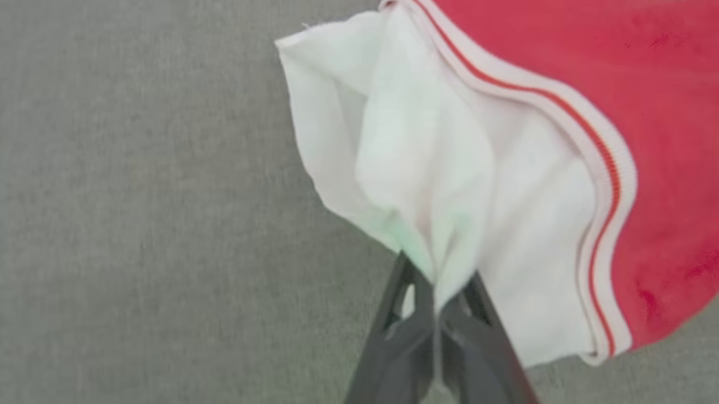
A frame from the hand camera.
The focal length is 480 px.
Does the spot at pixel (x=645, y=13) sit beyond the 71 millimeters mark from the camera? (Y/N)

Y

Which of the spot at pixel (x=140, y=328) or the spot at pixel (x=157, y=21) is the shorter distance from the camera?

the spot at pixel (x=140, y=328)

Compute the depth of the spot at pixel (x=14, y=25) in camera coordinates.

about 260 millimeters

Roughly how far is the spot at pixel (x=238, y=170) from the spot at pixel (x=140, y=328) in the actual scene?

about 71 millimeters

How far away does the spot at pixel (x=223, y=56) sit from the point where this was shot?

about 228 millimeters

